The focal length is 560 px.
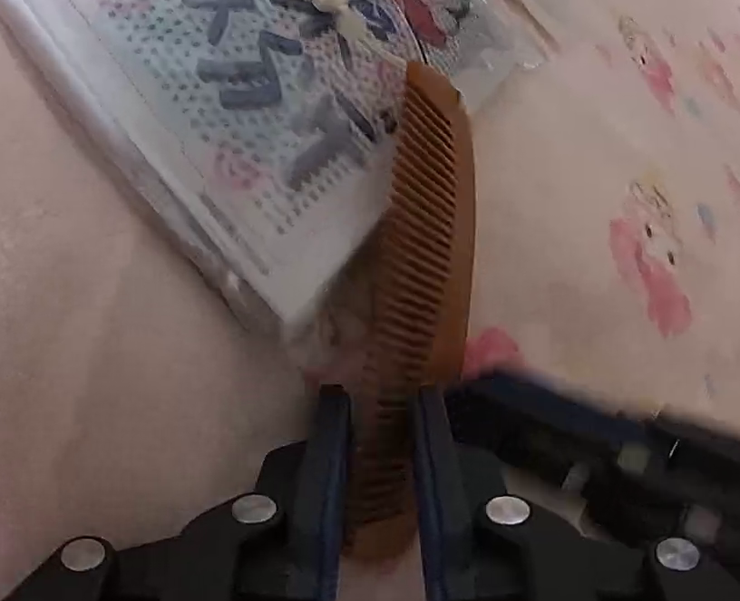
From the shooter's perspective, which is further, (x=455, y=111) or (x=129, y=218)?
(x=455, y=111)

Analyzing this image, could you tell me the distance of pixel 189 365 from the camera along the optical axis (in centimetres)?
9.7

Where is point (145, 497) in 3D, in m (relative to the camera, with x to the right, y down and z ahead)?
(-0.037, 0.033, 0.084)

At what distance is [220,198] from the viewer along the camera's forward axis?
105mm

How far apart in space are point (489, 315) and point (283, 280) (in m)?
0.077

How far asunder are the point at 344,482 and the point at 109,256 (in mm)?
56

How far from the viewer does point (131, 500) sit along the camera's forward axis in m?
0.082

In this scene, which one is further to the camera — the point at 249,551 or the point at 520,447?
the point at 520,447

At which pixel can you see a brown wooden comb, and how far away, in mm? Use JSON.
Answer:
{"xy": [423, 250], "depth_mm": 129}

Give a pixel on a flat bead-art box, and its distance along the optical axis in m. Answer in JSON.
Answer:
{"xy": [160, 52], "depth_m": 0.102}

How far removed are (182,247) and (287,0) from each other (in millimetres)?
74

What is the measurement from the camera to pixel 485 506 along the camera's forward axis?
80 millimetres

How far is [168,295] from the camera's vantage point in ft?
0.319

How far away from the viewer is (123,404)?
0.085m

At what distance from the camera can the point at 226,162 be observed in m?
0.107

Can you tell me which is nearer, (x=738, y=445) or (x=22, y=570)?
(x=22, y=570)

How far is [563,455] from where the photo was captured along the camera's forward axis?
0.383 feet

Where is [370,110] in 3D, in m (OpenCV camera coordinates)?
(0.000, -0.049, 0.138)

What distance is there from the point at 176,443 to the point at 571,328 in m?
0.144
